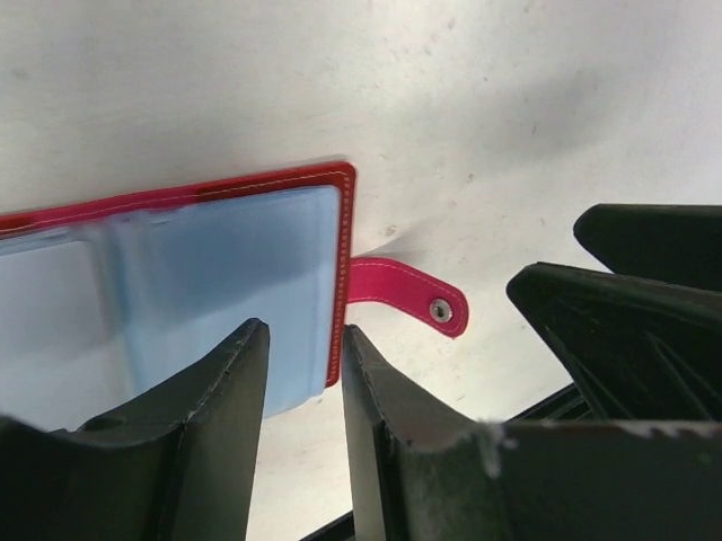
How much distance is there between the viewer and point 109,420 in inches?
2.77

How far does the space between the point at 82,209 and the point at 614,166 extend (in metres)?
0.258

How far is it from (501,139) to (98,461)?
20.3cm

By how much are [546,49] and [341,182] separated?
10.2 cm

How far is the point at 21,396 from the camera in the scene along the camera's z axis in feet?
0.474

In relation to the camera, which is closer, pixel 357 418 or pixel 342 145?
pixel 357 418

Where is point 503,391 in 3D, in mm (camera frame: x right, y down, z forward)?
(95, 81, 335)

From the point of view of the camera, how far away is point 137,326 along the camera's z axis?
0.148 metres

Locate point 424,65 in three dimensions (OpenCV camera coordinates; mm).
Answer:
(22, -71, 172)

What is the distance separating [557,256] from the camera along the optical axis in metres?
0.286

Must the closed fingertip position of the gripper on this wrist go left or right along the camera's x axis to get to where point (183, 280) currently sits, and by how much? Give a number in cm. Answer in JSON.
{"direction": "left", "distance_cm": 3.8}

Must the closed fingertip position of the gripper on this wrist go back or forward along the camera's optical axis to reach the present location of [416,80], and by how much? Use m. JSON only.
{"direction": "forward", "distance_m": 0.025}

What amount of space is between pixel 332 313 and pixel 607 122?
0.168m

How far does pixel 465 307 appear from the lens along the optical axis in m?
0.187

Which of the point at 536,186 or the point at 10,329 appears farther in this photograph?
the point at 536,186

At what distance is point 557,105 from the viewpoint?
0.727 ft

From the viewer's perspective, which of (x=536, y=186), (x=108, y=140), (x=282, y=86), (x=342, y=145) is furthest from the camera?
(x=536, y=186)

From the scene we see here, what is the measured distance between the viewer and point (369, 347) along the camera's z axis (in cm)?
11.6

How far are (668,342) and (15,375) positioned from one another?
180 millimetres

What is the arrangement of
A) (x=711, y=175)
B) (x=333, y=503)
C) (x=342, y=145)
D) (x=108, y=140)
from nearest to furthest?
(x=108, y=140) < (x=342, y=145) < (x=333, y=503) < (x=711, y=175)

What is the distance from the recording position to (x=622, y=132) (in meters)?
0.260

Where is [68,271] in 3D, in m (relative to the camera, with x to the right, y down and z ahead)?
(-0.084, 0.000, 0.132)

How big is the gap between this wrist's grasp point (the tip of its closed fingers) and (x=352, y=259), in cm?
5.6

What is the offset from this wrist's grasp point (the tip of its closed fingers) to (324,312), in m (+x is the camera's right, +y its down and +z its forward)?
(0.004, -0.002, 0.042)

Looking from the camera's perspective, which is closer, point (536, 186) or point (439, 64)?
point (439, 64)

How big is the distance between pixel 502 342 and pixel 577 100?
0.140 meters

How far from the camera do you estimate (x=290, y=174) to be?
6.31 inches
